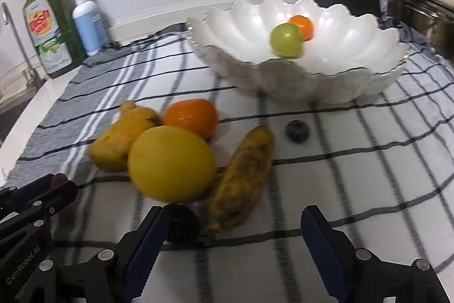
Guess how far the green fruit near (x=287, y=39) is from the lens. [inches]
10.5in or so.
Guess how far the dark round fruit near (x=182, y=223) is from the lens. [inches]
5.3in or so.
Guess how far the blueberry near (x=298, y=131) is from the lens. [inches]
7.5in or so.
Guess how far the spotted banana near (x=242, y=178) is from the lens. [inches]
5.8in or so.
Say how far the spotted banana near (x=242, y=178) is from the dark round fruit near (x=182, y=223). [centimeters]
4.8cm
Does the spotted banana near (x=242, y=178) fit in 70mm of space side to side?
Yes
